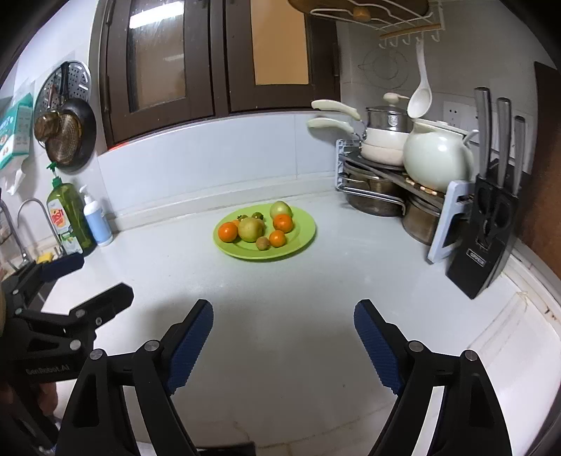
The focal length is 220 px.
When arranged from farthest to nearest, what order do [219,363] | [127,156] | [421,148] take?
[127,156], [421,148], [219,363]

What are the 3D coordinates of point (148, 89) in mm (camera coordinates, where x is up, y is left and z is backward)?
(452, 404, -429)

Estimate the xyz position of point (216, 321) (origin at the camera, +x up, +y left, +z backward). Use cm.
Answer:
(-11.6, 9.8, -28.5)

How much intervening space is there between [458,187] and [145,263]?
2.033 feet

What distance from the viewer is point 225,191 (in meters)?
0.590

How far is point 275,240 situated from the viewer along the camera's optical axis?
407 millimetres

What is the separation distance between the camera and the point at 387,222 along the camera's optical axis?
0.496 metres

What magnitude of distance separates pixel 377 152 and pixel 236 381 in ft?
1.723

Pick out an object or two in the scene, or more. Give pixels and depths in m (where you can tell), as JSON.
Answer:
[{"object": "dish soap bottle", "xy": [68, 218]}, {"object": "green plate", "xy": [302, 225], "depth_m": 0.474}, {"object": "small brown fruit", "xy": [262, 243], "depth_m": 0.405}, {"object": "white kettle", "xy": [437, 160], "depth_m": 0.286}, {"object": "pump bottle", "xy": [96, 219]}, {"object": "black knife block", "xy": [486, 225]}]

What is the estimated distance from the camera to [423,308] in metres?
0.275

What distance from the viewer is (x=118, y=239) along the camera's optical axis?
19.51 inches

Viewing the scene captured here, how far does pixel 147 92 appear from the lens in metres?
0.433

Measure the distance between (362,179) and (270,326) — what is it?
0.402 metres

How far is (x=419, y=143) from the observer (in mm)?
305

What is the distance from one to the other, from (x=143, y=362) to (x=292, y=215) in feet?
1.539

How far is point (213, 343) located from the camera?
25.3cm

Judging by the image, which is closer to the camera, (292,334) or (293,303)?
(292,334)

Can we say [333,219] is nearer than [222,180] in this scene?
Yes
